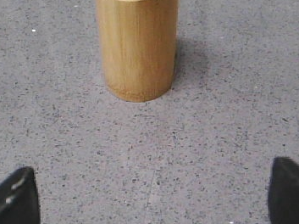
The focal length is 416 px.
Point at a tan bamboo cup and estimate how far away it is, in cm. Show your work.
Position in the image: (137, 30)
Opposite edges: (98, 28), (175, 28)
Size in the image = 175 − 98 = 77 px
Real size ≈ 7.4 cm
Depth = focal length × real size ÷ size in the image = 416 × 7.4 ÷ 77 = 40.0 cm
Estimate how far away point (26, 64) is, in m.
0.491
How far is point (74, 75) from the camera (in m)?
0.478
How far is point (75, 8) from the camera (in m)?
0.576
